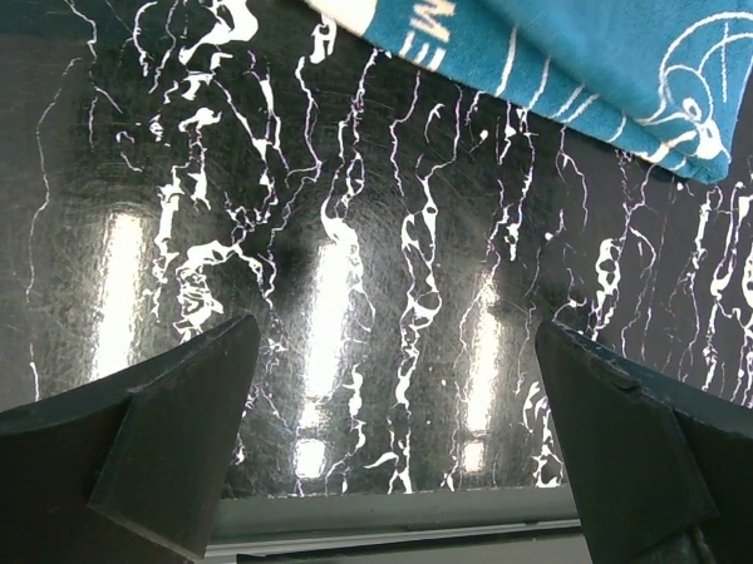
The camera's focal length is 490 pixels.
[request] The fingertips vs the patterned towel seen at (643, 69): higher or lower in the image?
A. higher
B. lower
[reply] B
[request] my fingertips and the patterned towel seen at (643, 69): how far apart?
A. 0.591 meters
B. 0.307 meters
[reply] B
